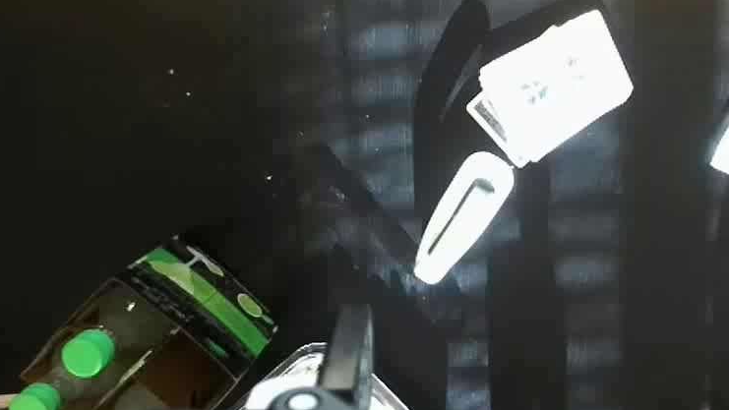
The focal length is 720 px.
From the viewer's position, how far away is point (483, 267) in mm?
571

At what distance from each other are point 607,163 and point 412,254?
167 millimetres

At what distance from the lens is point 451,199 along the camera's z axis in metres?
0.527

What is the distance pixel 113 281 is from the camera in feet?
1.696

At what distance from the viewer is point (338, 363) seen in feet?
0.426

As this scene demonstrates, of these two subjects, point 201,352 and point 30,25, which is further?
point 30,25

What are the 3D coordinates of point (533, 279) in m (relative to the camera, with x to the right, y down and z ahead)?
(0.136, 0.060, 0.566)

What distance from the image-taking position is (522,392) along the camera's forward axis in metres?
0.588

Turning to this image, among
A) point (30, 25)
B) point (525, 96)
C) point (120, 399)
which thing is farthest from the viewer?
point (30, 25)

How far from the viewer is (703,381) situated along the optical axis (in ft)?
1.836

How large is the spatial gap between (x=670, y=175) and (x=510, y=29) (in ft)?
0.536

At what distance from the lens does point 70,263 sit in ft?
2.070

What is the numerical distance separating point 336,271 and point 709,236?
0.295 meters

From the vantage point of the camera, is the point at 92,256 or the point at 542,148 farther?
the point at 92,256

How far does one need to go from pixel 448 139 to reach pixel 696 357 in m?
0.268

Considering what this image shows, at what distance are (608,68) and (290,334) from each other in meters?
0.331

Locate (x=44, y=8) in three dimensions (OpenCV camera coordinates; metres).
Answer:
(-0.242, -0.149, 0.588)

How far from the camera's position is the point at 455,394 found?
59.8 cm

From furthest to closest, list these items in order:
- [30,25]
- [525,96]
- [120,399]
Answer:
[30,25], [525,96], [120,399]

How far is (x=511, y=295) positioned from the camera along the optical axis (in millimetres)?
572

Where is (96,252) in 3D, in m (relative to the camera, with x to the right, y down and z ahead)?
(-0.221, 0.040, 0.624)

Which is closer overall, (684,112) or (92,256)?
(684,112)

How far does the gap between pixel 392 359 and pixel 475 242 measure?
124 mm
